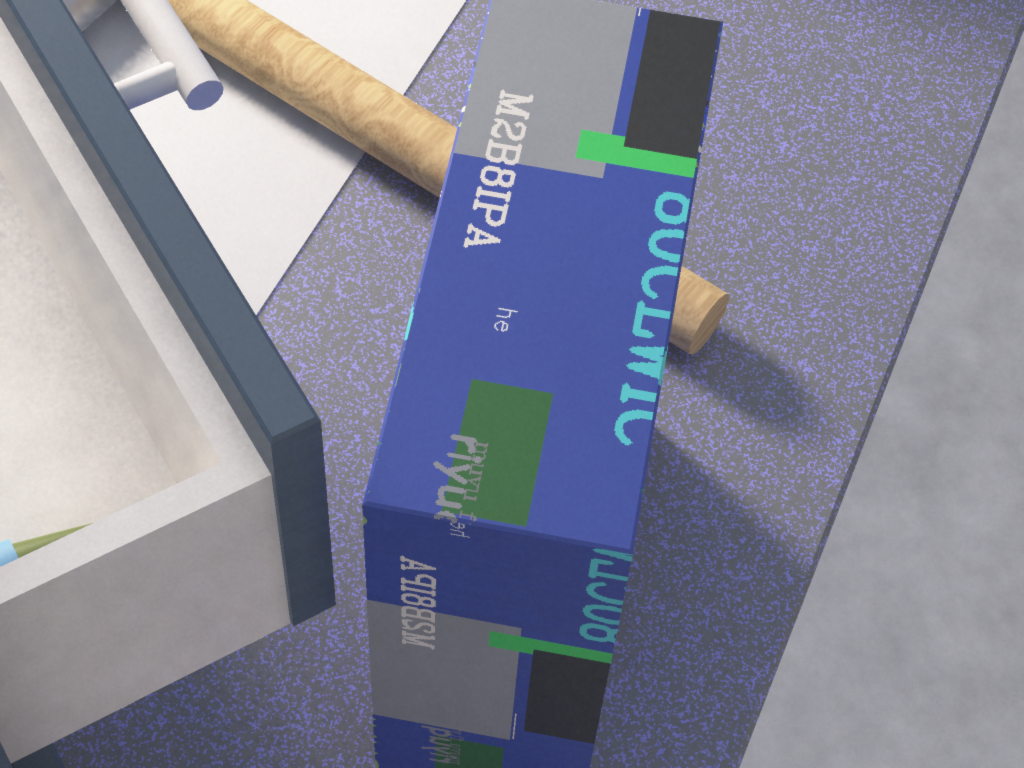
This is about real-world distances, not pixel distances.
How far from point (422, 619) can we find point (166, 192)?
12.0 cm

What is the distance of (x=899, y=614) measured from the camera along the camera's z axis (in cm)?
171.1

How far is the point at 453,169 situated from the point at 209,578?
11.6cm

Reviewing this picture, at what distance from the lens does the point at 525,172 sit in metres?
0.498

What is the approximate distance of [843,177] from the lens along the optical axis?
76.0cm

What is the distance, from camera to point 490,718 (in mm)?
541

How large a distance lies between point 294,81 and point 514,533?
340mm

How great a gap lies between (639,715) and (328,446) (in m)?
0.140

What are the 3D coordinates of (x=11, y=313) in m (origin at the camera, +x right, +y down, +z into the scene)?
(-0.136, -0.019, 0.554)

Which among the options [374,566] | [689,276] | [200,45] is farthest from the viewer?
[200,45]

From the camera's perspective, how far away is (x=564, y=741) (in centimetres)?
54.5

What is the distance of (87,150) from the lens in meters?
0.479

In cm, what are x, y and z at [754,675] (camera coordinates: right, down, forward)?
(7.8, 9.4, 65.4)

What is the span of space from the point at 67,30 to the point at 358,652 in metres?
0.245

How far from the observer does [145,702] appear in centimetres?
64.1

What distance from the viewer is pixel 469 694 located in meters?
0.529

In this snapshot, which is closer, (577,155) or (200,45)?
(577,155)

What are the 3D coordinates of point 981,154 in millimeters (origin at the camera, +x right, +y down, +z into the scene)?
(454, -222, 1969)

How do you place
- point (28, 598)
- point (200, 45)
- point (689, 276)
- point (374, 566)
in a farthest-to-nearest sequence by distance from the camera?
point (200, 45)
point (689, 276)
point (374, 566)
point (28, 598)

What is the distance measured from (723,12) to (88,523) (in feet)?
1.258

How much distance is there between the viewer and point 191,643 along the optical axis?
1.613 feet

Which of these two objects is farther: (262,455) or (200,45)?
(200,45)
